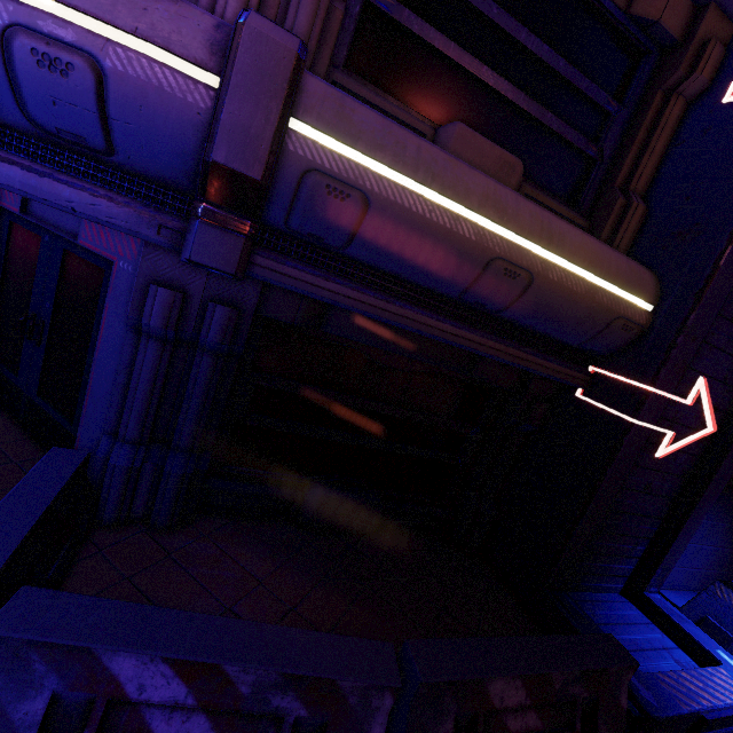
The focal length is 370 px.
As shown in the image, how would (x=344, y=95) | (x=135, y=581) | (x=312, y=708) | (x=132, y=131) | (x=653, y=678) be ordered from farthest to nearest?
(x=653, y=678) → (x=135, y=581) → (x=344, y=95) → (x=132, y=131) → (x=312, y=708)

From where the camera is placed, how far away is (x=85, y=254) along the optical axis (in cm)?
413

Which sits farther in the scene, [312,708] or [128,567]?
[128,567]

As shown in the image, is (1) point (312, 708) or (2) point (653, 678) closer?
(1) point (312, 708)

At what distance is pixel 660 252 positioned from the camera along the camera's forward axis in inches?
179

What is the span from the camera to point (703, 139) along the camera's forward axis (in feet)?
14.6

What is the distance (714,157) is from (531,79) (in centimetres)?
231

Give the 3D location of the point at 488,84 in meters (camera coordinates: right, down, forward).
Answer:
(1.40, -3.23, 4.20)

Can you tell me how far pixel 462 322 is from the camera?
418cm

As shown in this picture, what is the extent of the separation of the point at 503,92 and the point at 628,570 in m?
6.95

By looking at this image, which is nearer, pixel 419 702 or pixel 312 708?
pixel 312 708

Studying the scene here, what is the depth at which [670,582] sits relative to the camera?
21.6 feet

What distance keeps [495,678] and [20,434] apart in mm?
5988

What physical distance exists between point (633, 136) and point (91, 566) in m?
7.82

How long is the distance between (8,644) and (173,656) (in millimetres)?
851

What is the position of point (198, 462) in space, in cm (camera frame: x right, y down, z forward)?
(-191, 109, 417)

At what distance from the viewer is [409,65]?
396cm

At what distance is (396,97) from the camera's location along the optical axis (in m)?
4.02

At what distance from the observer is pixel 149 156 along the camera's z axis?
2.69 meters

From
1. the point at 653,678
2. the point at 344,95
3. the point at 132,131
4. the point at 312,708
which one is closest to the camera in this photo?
the point at 312,708

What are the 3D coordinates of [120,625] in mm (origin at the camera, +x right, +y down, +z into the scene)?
(-1487, 1570, 2219)

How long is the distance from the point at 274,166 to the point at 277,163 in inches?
3.6

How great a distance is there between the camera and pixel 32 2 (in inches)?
92.0
